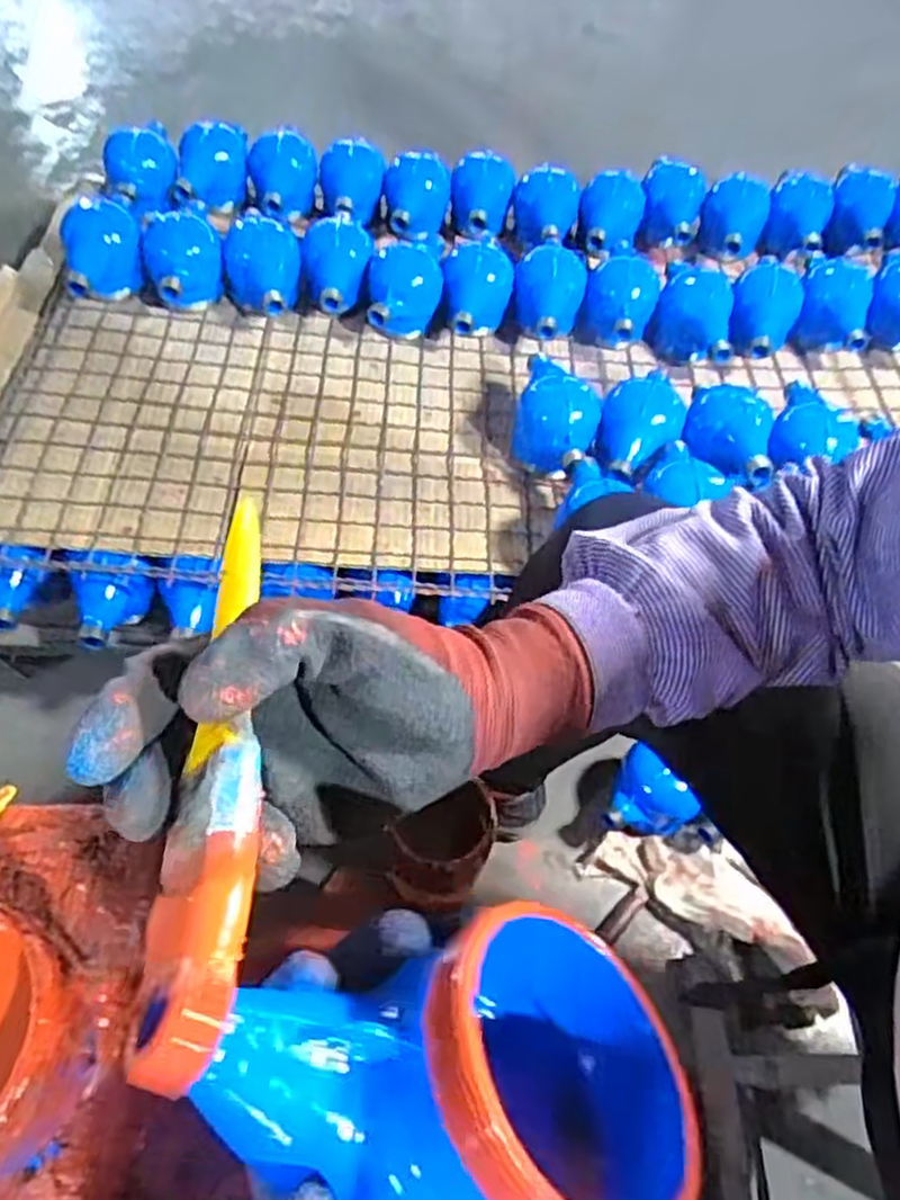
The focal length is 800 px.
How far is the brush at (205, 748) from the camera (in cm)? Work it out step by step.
Opposite edges: (251, 496), (174, 918)
Actual span across the line of sight ~ 13.3 cm
Span in pixels = sqrt((251 - 174)**2 + (918 - 496)**2) = 429 px
Depth = focal length * actual span / span in pixels = 800 * 13.3 / 429 = 24.8 cm
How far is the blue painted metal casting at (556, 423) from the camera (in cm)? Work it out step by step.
Opposite edges: (569, 372), (537, 474)
Actual span across the line of sight ~ 11.2 cm
Span in pixels = sqrt((569 - 537)**2 + (474 - 372)**2) = 107 px
Depth = focal length * actual span / span in pixels = 800 * 11.2 / 107 = 83.7 cm
